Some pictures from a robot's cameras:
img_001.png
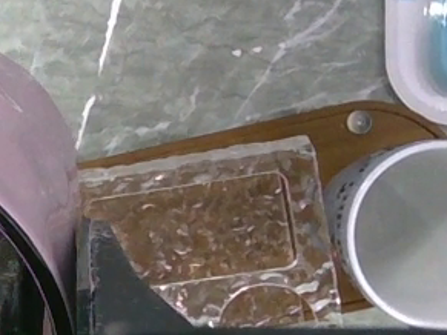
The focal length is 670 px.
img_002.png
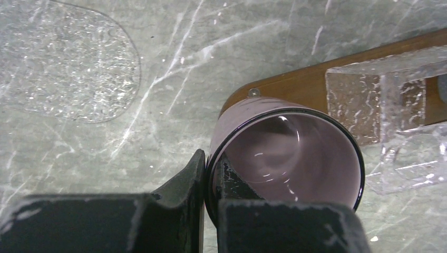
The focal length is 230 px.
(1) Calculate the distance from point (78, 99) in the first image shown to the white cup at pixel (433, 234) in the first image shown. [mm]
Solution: about 185 mm
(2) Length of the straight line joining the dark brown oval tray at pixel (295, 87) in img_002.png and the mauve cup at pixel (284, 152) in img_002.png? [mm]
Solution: about 74 mm
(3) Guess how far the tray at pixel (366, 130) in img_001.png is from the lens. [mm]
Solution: about 344 mm
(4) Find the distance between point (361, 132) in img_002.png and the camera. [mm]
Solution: about 241 mm
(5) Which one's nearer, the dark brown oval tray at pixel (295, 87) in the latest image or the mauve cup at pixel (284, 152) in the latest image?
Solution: the mauve cup
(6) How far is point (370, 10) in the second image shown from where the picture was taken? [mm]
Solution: about 237 mm
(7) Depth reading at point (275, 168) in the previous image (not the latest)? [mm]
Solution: about 258 mm
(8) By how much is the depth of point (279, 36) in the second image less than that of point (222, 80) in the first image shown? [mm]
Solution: 123 mm
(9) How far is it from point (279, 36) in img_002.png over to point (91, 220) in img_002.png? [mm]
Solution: about 249 mm
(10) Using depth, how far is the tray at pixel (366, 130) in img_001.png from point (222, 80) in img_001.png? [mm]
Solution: about 78 mm
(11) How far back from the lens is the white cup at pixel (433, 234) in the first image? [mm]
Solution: about 298 mm
